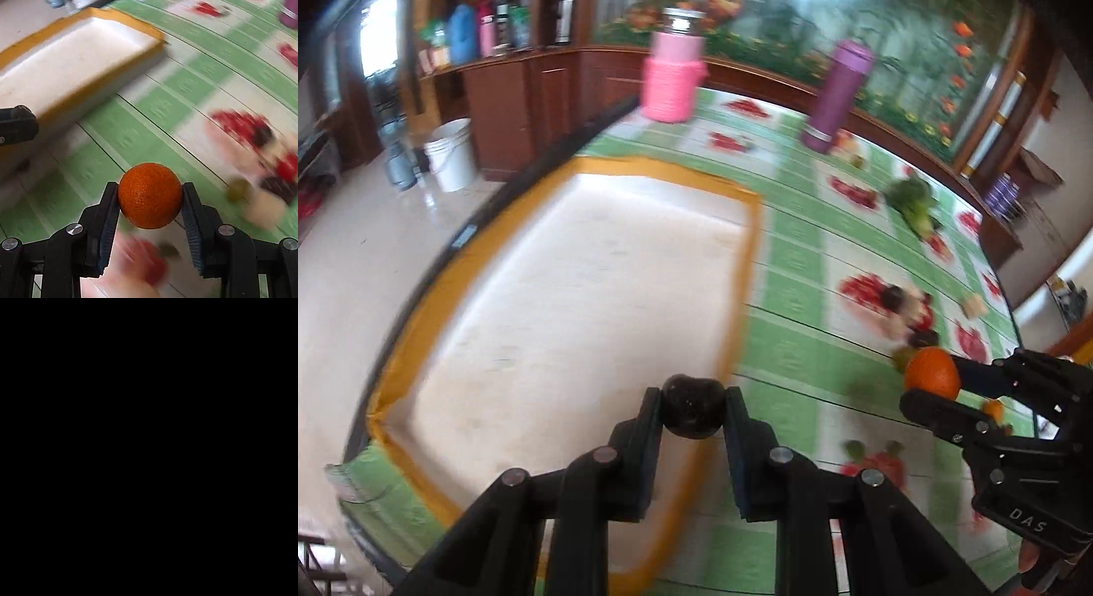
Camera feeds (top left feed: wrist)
Check whether the bright orange mandarin at pixel (x=150, y=200) measures more than 2 centimeters from side to side.
yes
Which is nearest the camera out of the tablecloth at pixel (x=178, y=94) and the bright orange mandarin at pixel (x=150, y=200)?
the bright orange mandarin
